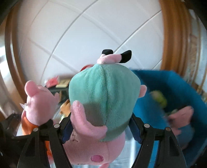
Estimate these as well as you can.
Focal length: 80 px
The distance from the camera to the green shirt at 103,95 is 3.2 in.
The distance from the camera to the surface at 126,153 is 11.4 in.
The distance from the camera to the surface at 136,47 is 22.6 in.
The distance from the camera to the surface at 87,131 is 2.7 in.
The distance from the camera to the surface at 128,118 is 3.8 in.
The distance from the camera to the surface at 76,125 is 2.9 in.
